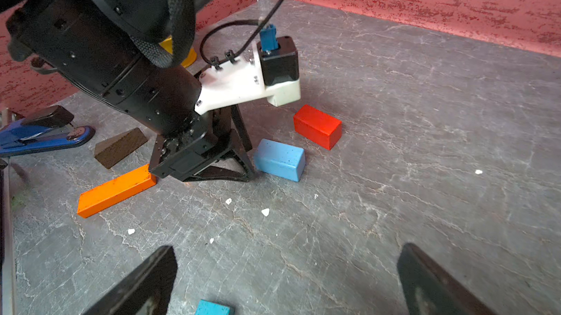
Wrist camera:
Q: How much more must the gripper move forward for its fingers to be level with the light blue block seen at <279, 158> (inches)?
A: Approximately 6.6 inches.
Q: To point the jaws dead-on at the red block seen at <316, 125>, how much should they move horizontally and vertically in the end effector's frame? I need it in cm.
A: In the gripper's frame, pointing the fingers straight at the red block seen at <316, 125> calls for a shift of 4.0 centimeters to the right and 4.2 centimeters down.
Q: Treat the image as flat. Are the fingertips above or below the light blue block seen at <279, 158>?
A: The fingertips appear below the light blue block seen at <279, 158> in the image.
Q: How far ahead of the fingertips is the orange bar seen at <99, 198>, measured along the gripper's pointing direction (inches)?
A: Roughly 6.2 inches ahead of the tips.
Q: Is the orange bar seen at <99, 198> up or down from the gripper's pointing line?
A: In the gripper's frame, the vertical direction toward the orange bar seen at <99, 198> is down.
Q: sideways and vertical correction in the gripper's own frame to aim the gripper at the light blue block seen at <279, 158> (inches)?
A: The gripper should go 0.3 inches to the left and 2.5 inches down.
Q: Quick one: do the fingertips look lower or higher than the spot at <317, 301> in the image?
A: In the image, the fingertips appear higher than the spot at <317, 301>.
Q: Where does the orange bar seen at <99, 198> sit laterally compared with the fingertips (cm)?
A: About 23.1 centimeters to the left.
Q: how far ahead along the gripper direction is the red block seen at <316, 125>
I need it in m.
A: Around 0.208 meters to go.
